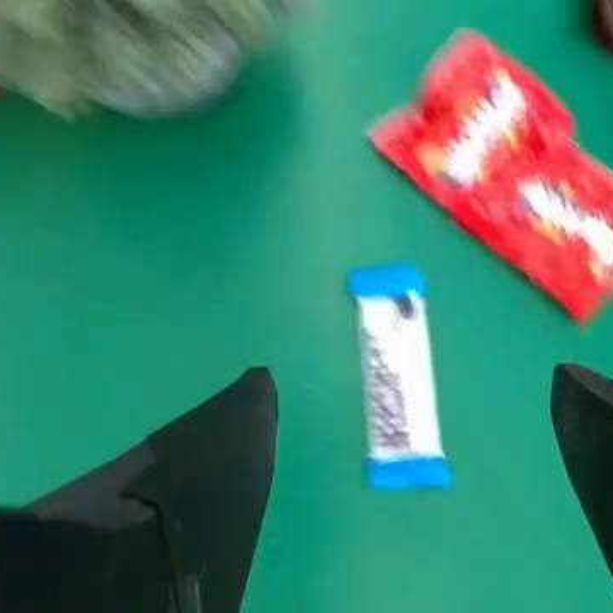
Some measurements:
Query: To set a cup at the far right of the pair in the image, next to which object should it go, the blue-white bar or the red packet near column 518, row 171?
Result: the red packet
Query: If every pixel's x is replaced by the image width minus x, which side of the red packet near column 518, row 171 does the blue-white bar land on, left or right?
Result: right
